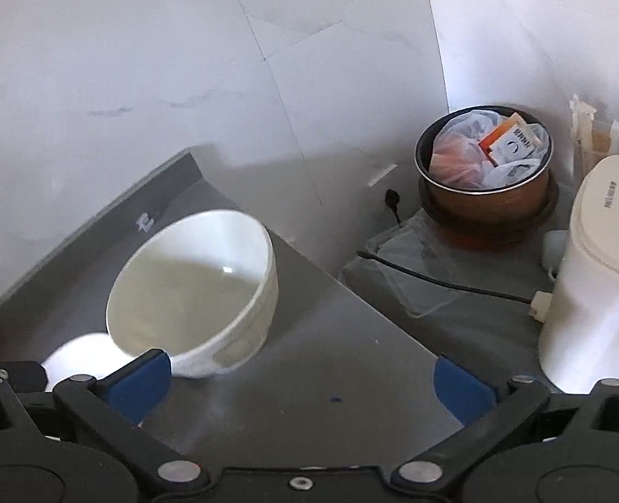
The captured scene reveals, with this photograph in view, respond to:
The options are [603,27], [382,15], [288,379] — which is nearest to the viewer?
[288,379]

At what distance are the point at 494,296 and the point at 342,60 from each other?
43.3 centimetres

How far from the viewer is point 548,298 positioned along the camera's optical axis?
488mm

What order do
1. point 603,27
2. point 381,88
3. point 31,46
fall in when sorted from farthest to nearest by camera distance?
point 381,88 > point 603,27 > point 31,46

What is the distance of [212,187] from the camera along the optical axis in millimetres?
526

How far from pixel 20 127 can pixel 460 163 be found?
60.7 cm

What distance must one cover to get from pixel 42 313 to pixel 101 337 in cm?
19.6

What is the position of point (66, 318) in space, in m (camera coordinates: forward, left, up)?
(0.438, 0.300, -0.083)

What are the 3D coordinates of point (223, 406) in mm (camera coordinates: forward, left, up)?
(303, 67, -122)

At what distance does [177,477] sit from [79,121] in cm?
48.7

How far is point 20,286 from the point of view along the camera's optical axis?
44.3 cm

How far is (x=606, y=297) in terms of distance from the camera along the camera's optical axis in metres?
0.294

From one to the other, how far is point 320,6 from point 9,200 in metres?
0.512

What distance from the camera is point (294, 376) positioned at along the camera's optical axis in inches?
12.01

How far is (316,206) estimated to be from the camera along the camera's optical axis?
2.378 ft

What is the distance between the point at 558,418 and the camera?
2.87 inches

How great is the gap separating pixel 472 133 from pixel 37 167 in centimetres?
62.4

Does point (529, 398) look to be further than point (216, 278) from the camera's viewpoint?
No

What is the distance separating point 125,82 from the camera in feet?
1.427

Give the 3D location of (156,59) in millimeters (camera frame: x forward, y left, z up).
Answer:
(446, 189, 239)

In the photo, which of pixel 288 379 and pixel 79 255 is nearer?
pixel 288 379

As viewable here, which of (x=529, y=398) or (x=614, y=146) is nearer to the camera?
(x=529, y=398)

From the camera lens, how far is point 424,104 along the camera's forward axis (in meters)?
0.777
